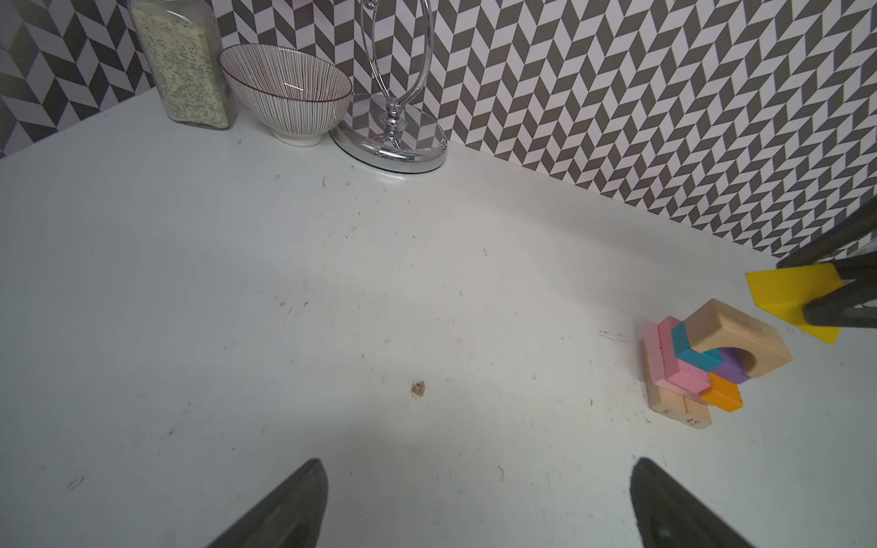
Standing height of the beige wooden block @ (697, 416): 0.016 m
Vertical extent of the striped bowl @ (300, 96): 0.060 m
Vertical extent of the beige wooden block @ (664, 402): 0.015 m
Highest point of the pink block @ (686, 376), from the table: 0.043 m
